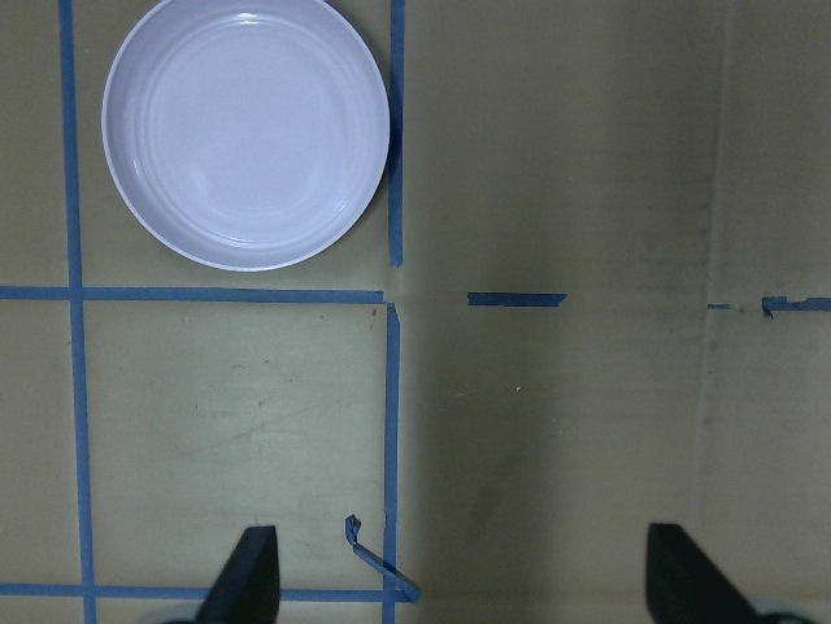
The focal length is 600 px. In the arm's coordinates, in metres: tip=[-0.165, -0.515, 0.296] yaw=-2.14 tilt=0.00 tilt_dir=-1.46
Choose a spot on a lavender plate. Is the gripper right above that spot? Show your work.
Lavender plate: pixel (248, 130)
Spot straight below the gripper: (434, 347)
Error right in the picture: about -0.136 m
Error up in the picture: about 0.164 m
Picture right, in the arm's axes = (cos(yaw), sin(yaw)) = (cos(-2.14), sin(-2.14)) = (-0.539, -0.842)
Picture up, in the arm's axes = (-sin(yaw), cos(yaw)) = (0.842, -0.539)
Move = error right * picture right + error up * picture up = -0.136 * (-0.539, -0.842) + 0.164 * (0.842, -0.539) = (0.211, 0.026) m
Goal = tip + move = (-0.165, -0.515) + (0.211, 0.026) = (0.046, -0.489) m
Length of the move = sqrt(0.211^2 + 0.026^2) = 0.213 m
Lined up (within 0.02 m)? 0.213 >= 0.02, so no
